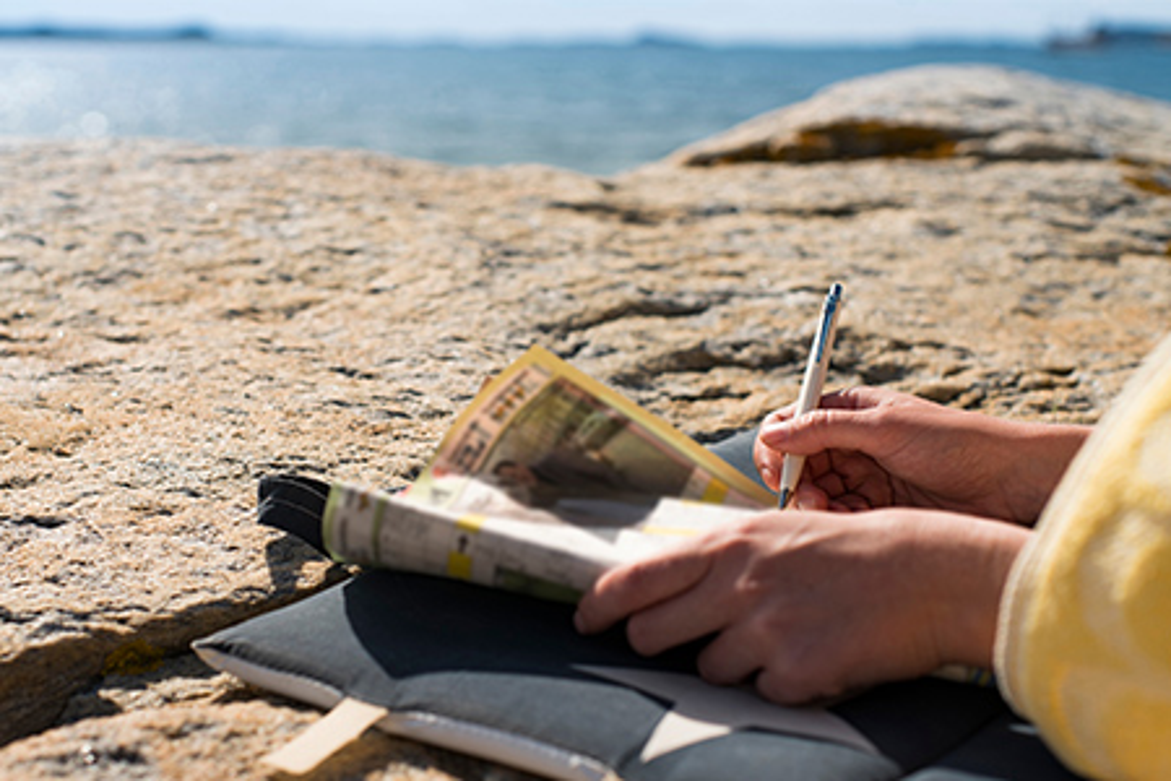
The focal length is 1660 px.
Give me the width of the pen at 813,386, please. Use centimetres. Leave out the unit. 1.0
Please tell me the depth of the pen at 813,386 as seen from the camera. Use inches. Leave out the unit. 36.0
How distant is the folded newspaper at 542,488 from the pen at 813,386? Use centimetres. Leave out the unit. 17.4
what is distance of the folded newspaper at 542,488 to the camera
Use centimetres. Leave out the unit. 83.7
